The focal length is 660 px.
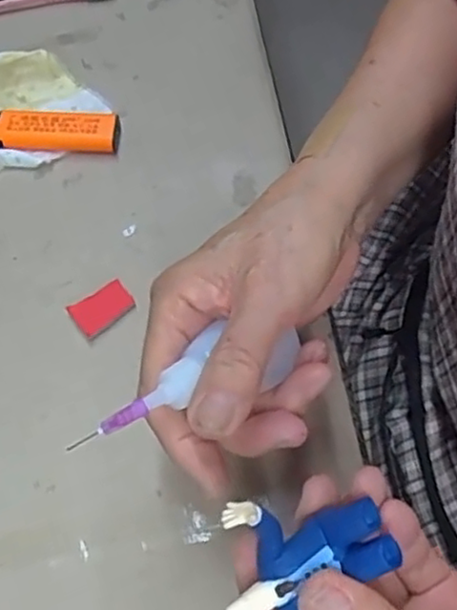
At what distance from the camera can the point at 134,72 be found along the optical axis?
1.358 feet

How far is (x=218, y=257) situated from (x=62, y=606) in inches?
6.28

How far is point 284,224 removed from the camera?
0.262 meters

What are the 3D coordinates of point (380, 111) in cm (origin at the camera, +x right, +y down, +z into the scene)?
(7.2, -9.2, 30.1)

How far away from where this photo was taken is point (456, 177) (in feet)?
0.907

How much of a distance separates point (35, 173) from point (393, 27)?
218 millimetres

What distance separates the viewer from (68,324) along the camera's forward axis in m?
0.347

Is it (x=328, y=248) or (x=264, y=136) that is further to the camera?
(x=264, y=136)

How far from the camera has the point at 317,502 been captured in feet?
0.793

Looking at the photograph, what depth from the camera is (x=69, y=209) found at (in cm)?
37.6

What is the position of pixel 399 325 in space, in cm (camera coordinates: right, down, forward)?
(10.6, 1.2, 40.8)

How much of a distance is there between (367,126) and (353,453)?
0.500ft

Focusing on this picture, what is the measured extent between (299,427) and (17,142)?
0.238 meters

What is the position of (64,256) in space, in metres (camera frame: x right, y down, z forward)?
(-0.087, -0.027, 0.362)

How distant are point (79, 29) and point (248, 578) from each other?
35.2 centimetres

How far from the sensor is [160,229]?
0.372 meters

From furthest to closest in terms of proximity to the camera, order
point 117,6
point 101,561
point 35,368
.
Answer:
1. point 117,6
2. point 35,368
3. point 101,561

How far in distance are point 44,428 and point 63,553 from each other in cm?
5.5

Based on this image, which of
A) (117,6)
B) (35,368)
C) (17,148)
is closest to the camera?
(35,368)

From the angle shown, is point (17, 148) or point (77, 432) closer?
point (77, 432)

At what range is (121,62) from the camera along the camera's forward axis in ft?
1.370

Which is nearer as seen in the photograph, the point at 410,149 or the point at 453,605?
the point at 453,605

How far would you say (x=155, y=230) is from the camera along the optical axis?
37.1 centimetres
